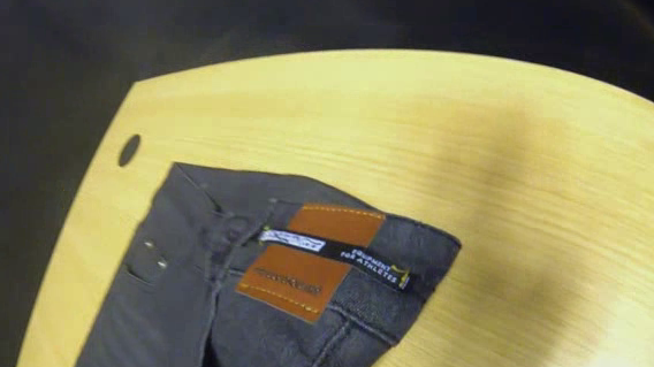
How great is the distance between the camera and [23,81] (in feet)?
1.35

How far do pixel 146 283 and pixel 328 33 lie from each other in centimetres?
59.6

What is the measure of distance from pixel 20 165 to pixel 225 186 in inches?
15.50

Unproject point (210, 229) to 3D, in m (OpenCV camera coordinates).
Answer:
(-0.097, 0.043, 0.292)

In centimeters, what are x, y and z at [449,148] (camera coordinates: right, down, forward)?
(7.8, -2.8, 22.4)

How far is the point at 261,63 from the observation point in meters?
0.39

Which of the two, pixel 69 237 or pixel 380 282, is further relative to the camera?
pixel 69 237

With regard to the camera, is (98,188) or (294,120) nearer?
(294,120)

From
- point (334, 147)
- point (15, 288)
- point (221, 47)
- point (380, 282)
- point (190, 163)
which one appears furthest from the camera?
point (221, 47)

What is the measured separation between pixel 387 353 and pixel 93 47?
0.64m

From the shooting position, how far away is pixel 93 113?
21.06 inches

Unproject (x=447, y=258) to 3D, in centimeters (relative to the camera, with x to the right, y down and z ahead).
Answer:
(6.6, 4.0, 18.8)

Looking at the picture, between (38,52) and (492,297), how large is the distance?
0.65 m

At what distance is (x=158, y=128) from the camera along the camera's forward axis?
453mm

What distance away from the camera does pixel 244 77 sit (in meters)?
0.39

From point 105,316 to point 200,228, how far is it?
17.9cm

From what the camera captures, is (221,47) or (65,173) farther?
(221,47)

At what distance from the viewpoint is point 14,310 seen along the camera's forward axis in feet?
1.41

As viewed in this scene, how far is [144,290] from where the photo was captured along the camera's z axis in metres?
0.30

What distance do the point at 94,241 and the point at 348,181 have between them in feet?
1.23

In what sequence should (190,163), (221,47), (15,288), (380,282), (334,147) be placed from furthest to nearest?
(221,47) → (15,288) → (190,163) → (334,147) → (380,282)

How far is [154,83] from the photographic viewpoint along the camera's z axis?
0.54 metres

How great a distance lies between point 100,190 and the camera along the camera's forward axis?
477 mm
